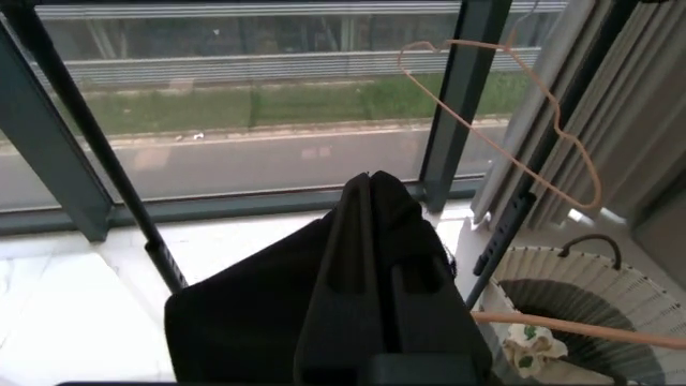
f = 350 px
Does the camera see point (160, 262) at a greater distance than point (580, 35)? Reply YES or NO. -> NO
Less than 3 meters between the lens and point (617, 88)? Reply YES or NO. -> YES
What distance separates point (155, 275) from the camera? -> 1.38 meters
